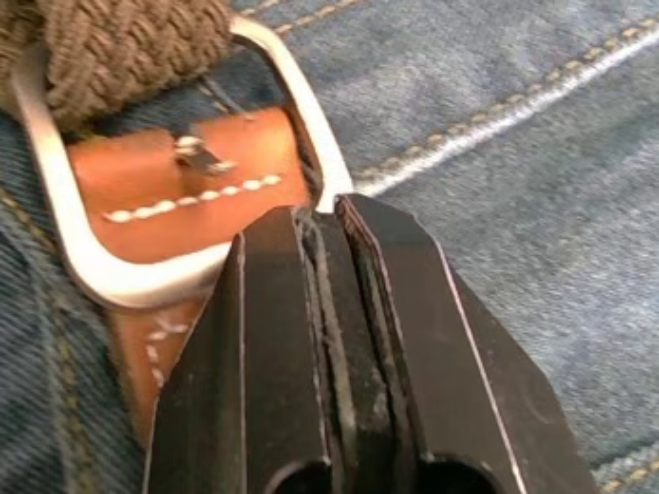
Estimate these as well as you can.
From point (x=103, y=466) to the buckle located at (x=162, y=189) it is 3.5 cm.
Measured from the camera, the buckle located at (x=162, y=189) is 9.7 cm away.
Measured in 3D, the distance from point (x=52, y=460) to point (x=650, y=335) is 7.9 cm.
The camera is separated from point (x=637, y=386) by 10.3 cm.
